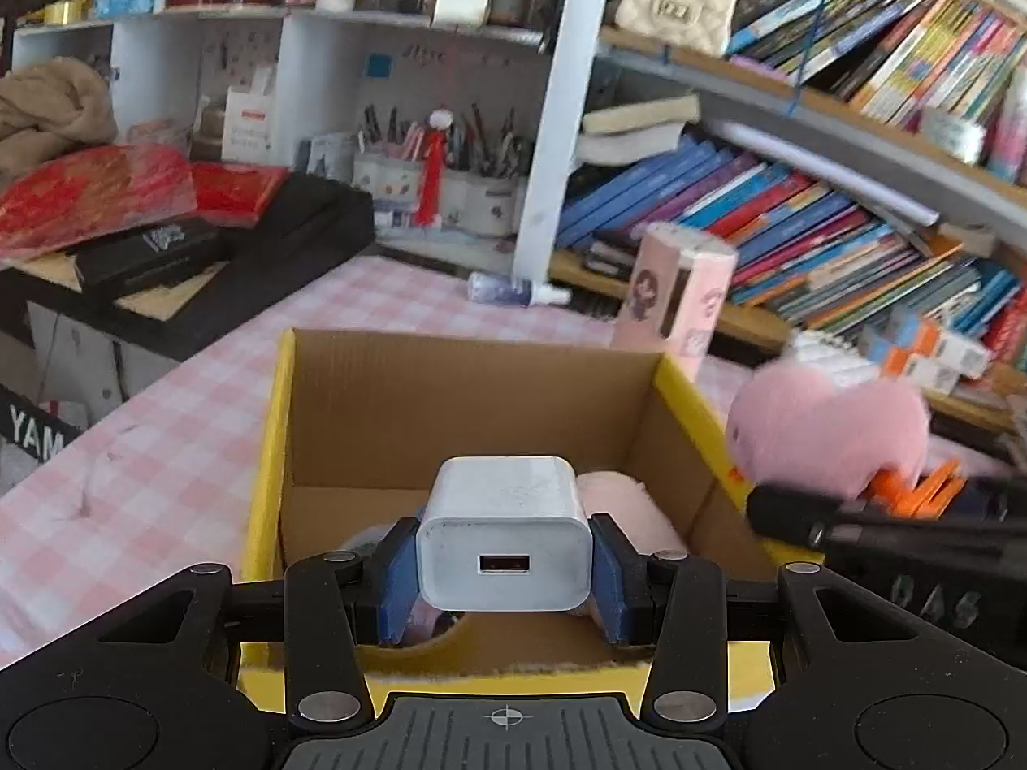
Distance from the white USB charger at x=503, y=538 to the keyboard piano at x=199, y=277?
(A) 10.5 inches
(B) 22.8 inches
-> (B) 22.8 inches
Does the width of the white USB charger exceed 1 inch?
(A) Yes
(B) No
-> (A) Yes
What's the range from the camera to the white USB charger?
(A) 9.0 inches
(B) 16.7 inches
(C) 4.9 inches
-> (C) 4.9 inches
